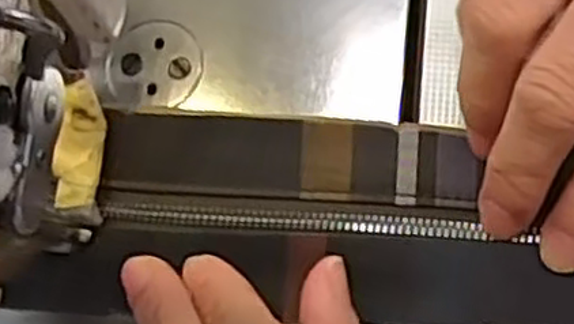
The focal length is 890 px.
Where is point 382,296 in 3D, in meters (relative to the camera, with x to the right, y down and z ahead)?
(0.025, 0.034, 0.227)

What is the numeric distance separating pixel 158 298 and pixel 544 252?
0.098 metres

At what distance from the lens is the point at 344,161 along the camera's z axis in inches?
9.36

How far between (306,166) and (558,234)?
0.068 m

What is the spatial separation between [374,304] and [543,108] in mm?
70

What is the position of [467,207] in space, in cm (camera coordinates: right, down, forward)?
(4.7, 1.2, 23.1)

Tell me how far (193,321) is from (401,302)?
5.2 centimetres

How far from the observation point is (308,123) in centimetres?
23.9

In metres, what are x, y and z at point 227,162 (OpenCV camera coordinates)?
(-0.016, 0.000, 0.242)

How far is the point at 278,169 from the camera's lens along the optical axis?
240 millimetres

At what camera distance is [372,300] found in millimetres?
228

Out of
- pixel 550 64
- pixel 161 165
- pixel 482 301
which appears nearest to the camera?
pixel 550 64

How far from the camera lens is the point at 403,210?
0.233 meters

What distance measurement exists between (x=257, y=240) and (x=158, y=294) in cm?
2.9

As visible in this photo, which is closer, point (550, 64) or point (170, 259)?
point (550, 64)

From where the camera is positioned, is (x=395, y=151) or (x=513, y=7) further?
(x=395, y=151)

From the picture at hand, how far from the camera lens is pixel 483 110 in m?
0.215

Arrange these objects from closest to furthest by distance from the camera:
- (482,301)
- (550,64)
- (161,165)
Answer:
1. (550,64)
2. (482,301)
3. (161,165)

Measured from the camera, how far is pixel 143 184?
247mm

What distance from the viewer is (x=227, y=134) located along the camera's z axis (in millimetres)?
242

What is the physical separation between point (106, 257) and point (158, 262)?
0.050ft

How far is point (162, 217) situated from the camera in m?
0.244
